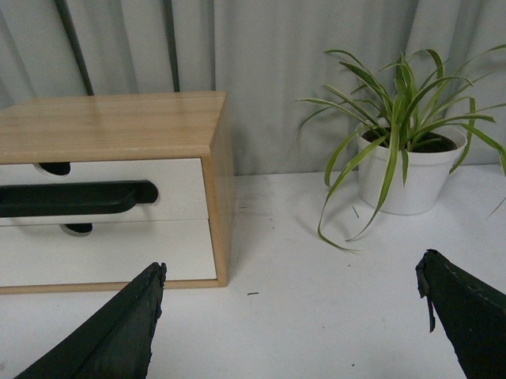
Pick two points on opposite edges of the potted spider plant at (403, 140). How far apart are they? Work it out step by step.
True span ≈ 29.6 cm
Endpoints: (401, 54), (406, 214)
Apparent span = √((406 − 401)² + (214 − 54)²) = 160 px
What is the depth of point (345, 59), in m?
0.588
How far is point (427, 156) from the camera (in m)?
0.498
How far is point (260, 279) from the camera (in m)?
0.457
